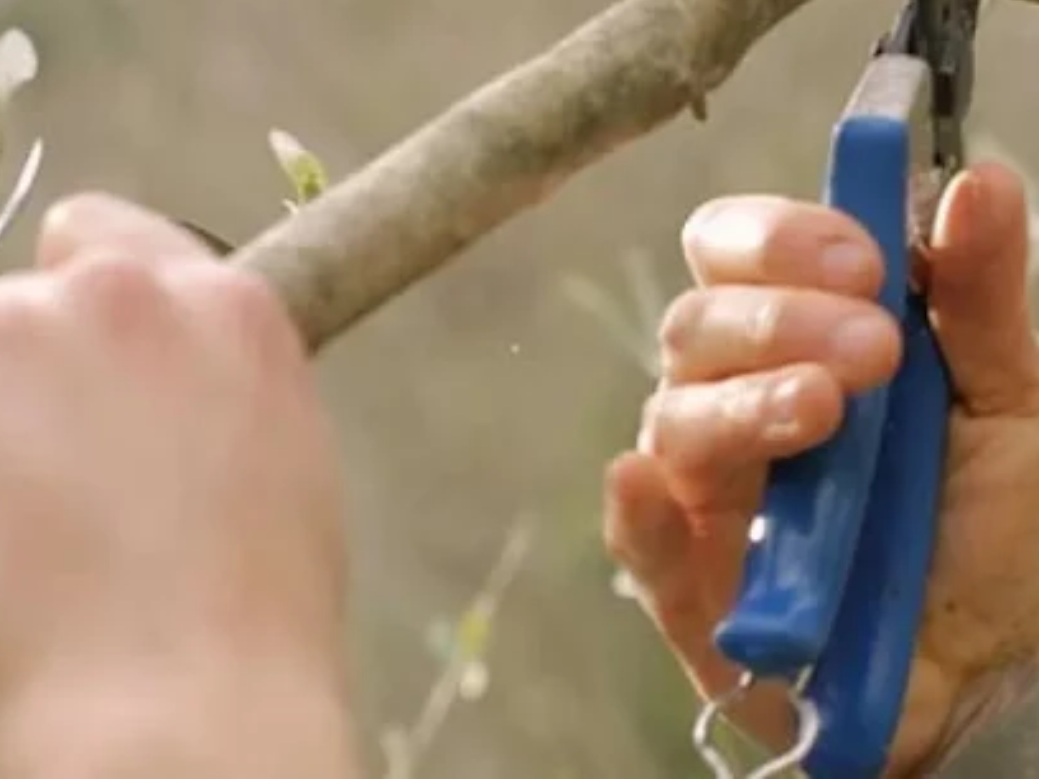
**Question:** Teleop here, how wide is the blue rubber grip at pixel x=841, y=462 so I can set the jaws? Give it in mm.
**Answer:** My estimate is 18 mm.

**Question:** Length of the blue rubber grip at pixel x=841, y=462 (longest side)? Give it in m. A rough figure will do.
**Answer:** Around 0.11 m, longest side.

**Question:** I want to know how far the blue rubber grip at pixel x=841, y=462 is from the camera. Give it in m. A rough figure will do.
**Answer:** Somewhere near 0.65 m.

